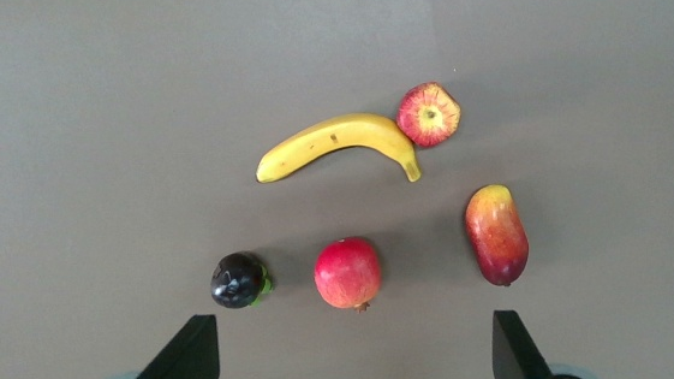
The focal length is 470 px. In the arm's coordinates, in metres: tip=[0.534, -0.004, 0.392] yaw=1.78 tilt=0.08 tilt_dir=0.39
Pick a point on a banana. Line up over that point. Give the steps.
Banana: at (356, 129)
Where the gripper would land: (374, 146)
Error right in the picture ≈ -0.019 m
Error up in the picture ≈ 0.020 m
Picture right, in the arm's axes = (cos(yaw), sin(yaw)) = (cos(1.78), sin(1.78)) = (-0.208, 0.978)
Picture up, in the arm's axes = (-sin(yaw), cos(yaw)) = (-0.978, -0.208)
Move = error right · picture right + error up · picture up = -0.019 · (-0.208, 0.978) + 0.020 · (-0.978, -0.208) = (-0.016, -0.023) m
Target = tip + move = (0.534, -0.004) + (-0.016, -0.023) = (0.518, -0.027) m
Distance to move = √((-0.016)² + (-0.023)²) = 0.028 m
Lined up already (within 0.02 m)? 0.028 ≥ 0.02, so no
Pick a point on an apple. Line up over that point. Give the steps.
Apple: at (428, 113)
Where the gripper would land: (374, 146)
Error right in the picture ≈ 0.058 m
Error up in the picture ≈ 0.039 m
Picture right, in the arm's axes = (cos(yaw), sin(yaw)) = (cos(1.78), sin(1.78)) = (-0.208, 0.978)
Picture up, in the arm's axes = (-sin(yaw), cos(yaw)) = (-0.978, -0.208)
Move = error right · picture right + error up · picture up = 0.058 · (-0.208, 0.978) + 0.039 · (-0.978, -0.208) = (-0.050, 0.049) m
Target = tip + move = (0.534, -0.004) + (-0.050, 0.049) = (0.484, 0.045) m
Distance to move = √((-0.050)² + 0.049²) = 0.070 m
Lined up already (within 0.02 m)? 0.070 ≥ 0.02, so no
